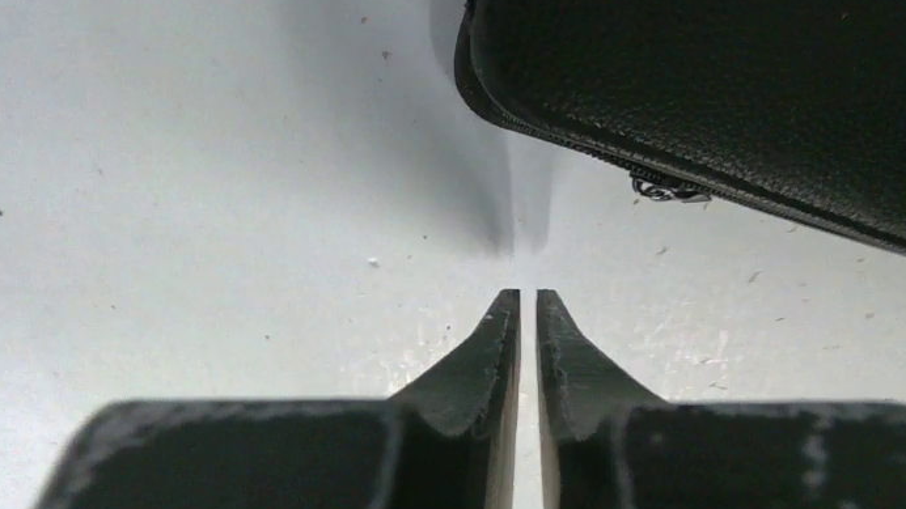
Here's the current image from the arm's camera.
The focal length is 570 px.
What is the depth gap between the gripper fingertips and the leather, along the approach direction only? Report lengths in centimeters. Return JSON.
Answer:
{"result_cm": 2.7}
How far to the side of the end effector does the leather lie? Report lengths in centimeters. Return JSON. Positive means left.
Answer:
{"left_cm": -6.8}
